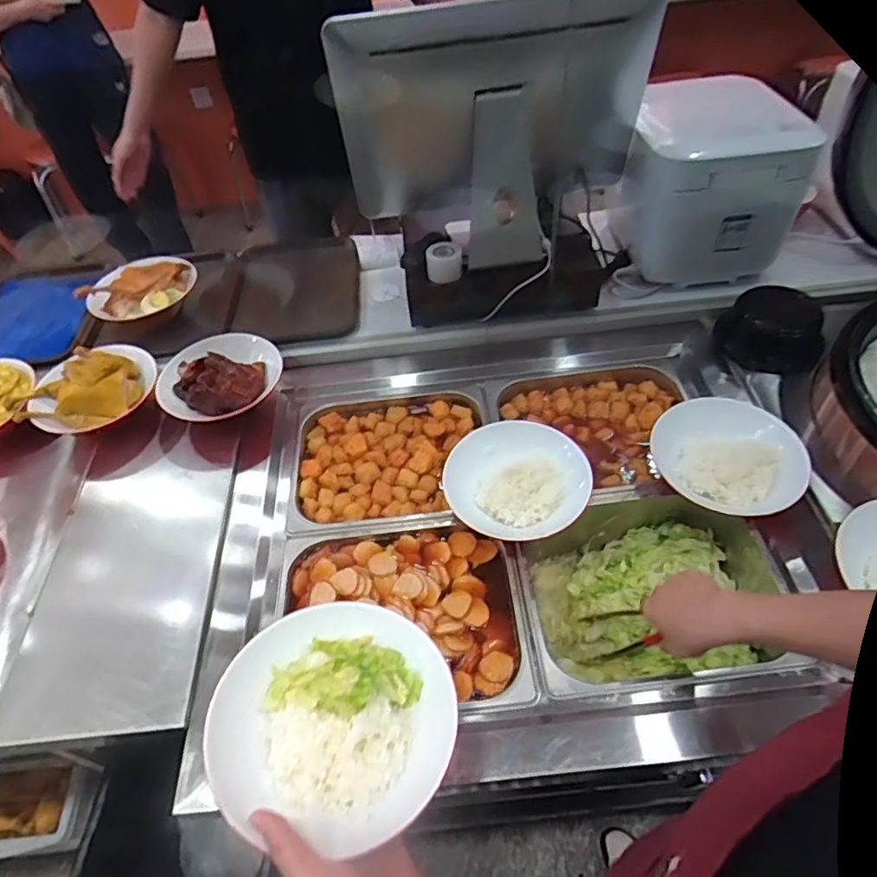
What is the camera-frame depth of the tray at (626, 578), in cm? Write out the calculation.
Edges: (528, 587), (797, 587)
Real span parallel to the image plane: about 36.7 cm
Span in pixels = 797 - 528 = 269 px
Focal length: about 590 px
Distance from the camera = focal length * real span / span in pixels = 590 * 36.7 / 269 = 80.5 cm
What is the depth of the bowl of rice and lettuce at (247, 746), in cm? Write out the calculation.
Edges: (335, 602), (336, 861)
Real span parallel to the image plane: about 21.2 cm
Span in pixels = sqrt((336 - 335)^2 + (861 - 602)^2) = 259 px
Distance from the camera = focal length * real span / span in pixels = 590 * 21.2 / 259 = 48.3 cm
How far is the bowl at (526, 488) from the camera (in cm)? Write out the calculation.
Edges: (441, 481), (593, 481)
Real span parallel to the image plane: about 21.1 cm
Span in pixels = 593 - 441 = 152 px
Distance from the camera = focal length * real span / span in pixels = 590 * 21.1 / 152 = 81.9 cm
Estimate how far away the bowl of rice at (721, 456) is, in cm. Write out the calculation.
Edges: (650, 456), (809, 456)
Real span parallel to the image plane: about 22.0 cm
Span in pixels = 809 - 650 = 159 px
Distance from the camera = focal length * real span / span in pixels = 590 * 22.0 / 159 = 81.6 cm
